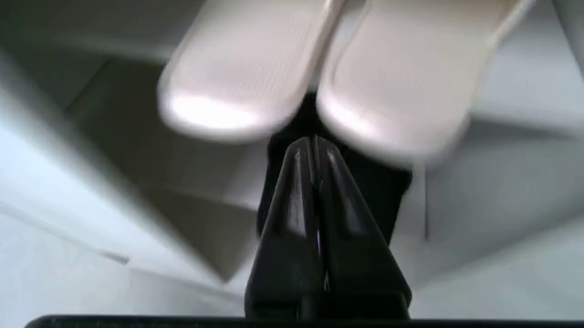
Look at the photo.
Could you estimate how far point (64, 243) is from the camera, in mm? About 690 mm.
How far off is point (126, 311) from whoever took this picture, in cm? Roughly 59.7 cm.
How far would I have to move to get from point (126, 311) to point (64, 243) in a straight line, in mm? Roughly 245 mm in a straight line.
